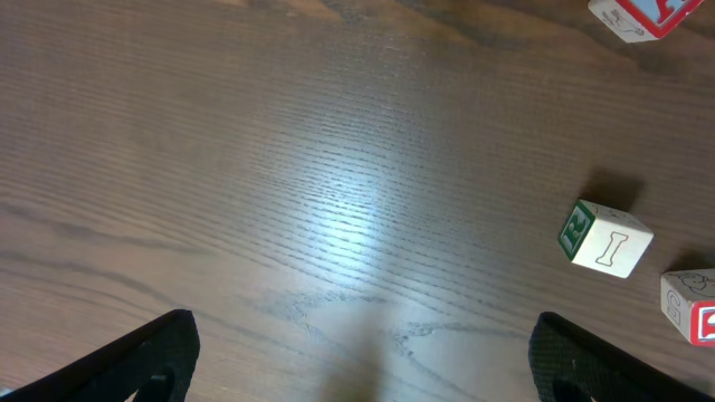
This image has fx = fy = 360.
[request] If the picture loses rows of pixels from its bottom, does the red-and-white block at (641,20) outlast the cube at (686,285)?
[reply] Yes.
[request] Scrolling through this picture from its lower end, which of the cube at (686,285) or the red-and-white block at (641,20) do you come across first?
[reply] The cube.
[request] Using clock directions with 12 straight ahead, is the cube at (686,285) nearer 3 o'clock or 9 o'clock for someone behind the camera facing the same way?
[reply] 3 o'clock.
